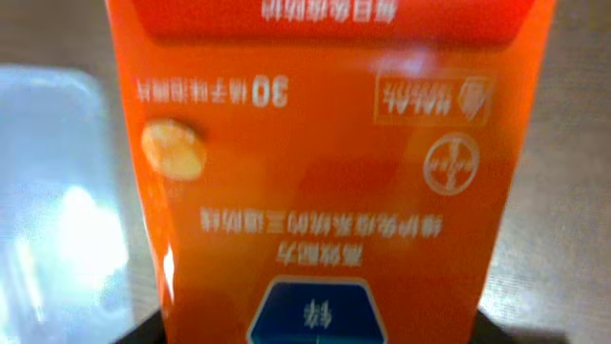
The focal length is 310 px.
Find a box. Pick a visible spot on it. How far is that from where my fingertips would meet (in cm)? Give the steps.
Where the fingertips would meet: pixel (302, 284), depth ≈ 9.5 cm
Box: pixel (325, 163), depth ≈ 4.9 cm
Forward = object depth - fingertip depth = 4.9 - 9.5 = -4.6 cm
Right of the fingertips ≈ 0.4 cm
Down from the fingertips ≈ -3.6 cm
Straight-line distance = sqrt(forward^2 + right^2 + down^2) = sqrt((-4.6)^2 + 0.4^2 + (-3.6)^2) = 5.9 cm
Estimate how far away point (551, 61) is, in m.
0.159
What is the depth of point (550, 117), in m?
0.166
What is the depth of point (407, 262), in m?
0.052
